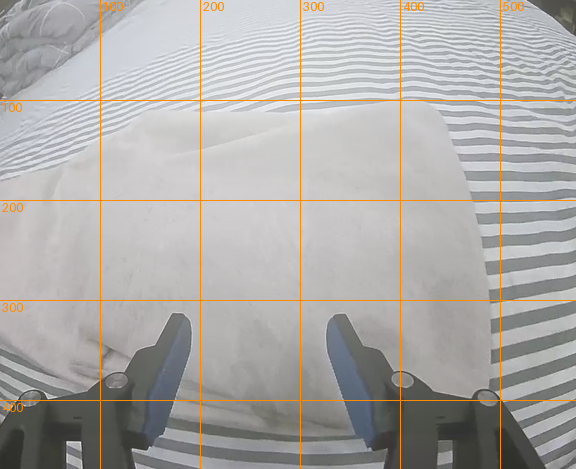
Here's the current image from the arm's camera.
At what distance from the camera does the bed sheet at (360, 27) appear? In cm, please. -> 35.3
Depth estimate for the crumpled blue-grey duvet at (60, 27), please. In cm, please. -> 58.9
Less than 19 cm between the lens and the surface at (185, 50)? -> no
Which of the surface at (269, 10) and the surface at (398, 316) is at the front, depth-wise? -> surface at (398, 316)
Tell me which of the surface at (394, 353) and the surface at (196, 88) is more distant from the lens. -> surface at (196, 88)
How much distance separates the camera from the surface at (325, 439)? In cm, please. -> 14.5
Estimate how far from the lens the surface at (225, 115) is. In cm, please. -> 26.9
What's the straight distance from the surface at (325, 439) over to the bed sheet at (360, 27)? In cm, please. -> 46.5
